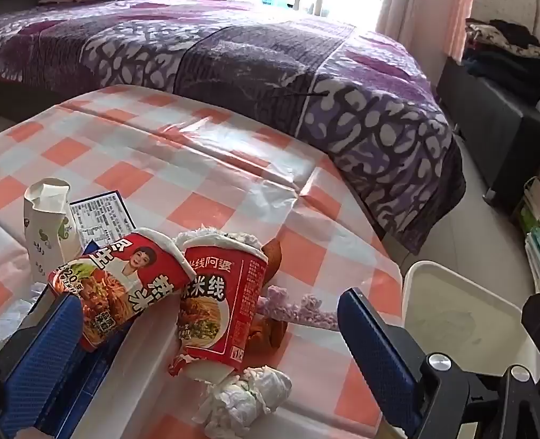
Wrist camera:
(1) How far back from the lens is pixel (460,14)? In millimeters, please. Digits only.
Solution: 1584
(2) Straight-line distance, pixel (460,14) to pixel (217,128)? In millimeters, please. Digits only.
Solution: 2117
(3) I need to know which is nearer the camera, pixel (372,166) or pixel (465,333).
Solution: pixel (465,333)
